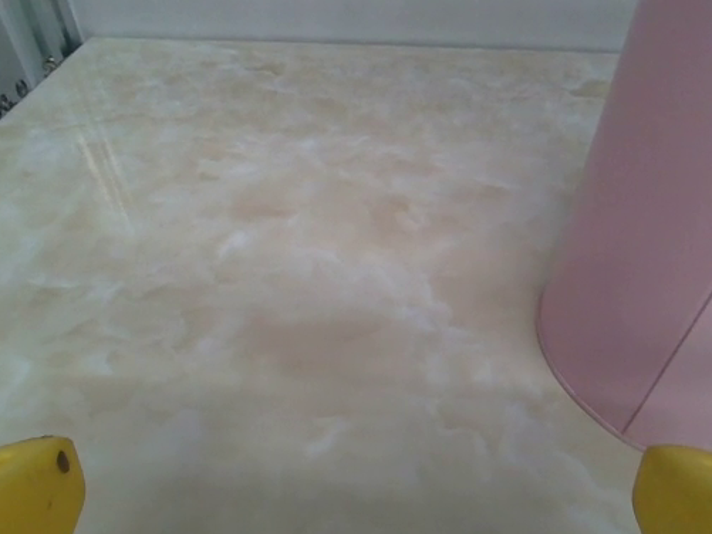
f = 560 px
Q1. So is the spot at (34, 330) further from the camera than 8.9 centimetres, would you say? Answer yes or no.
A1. Yes.

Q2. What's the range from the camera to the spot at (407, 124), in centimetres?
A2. 32.3 centimetres.

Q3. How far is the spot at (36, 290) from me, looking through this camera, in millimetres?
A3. 234 millimetres.

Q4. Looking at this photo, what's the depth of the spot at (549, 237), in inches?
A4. 9.9 inches.

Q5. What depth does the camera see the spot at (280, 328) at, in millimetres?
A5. 217 millimetres.

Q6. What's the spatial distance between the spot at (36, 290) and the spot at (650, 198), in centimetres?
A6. 23.0 centimetres.

